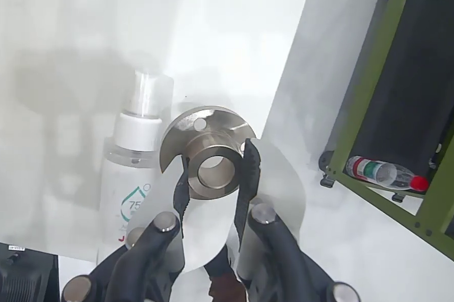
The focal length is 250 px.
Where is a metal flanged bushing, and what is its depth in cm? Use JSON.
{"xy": [208, 136], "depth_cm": 12.5}
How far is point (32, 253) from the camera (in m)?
0.593
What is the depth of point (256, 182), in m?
0.103
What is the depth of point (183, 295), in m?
0.926
